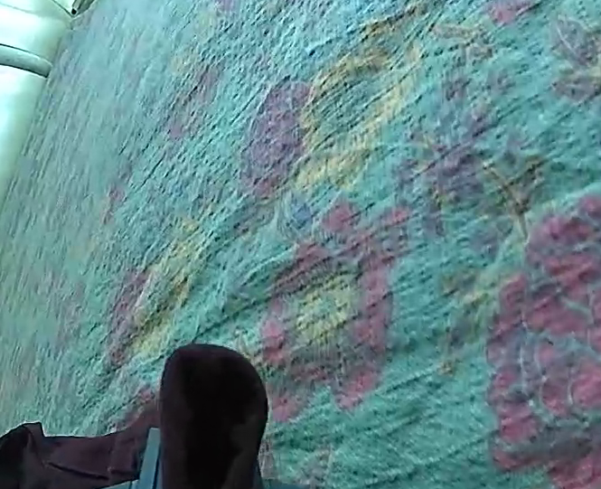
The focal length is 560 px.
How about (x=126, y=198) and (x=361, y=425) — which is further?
(x=126, y=198)

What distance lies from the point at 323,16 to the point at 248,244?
0.13 metres

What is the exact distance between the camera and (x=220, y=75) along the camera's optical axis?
1.213 feet

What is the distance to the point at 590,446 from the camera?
10.3 cm

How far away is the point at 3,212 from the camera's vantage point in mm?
1210

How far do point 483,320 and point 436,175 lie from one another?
53 millimetres

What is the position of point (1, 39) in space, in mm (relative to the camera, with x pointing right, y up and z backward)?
(-870, 649, -1420)

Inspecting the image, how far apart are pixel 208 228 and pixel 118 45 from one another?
1.964ft

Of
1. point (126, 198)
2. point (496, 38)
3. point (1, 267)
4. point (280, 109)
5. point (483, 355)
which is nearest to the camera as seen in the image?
point (483, 355)

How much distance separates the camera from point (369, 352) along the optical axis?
0.17 metres

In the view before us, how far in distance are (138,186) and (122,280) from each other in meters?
0.09

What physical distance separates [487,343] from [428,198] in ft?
0.18

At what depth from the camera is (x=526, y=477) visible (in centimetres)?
11.2

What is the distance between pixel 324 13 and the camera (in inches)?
10.93

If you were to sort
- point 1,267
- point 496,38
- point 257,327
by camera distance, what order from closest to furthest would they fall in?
1. point 496,38
2. point 257,327
3. point 1,267

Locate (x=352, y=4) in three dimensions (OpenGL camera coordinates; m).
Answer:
(0.029, 0.118, -0.254)

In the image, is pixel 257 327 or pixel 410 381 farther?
pixel 257 327

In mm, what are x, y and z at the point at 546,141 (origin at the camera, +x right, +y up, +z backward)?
(69, 29, -142)

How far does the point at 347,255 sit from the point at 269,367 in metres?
0.05

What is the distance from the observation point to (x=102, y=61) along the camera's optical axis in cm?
87.1

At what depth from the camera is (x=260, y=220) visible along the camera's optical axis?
0.25 meters

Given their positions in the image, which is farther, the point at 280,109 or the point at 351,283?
the point at 280,109

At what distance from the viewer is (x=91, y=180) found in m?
0.57
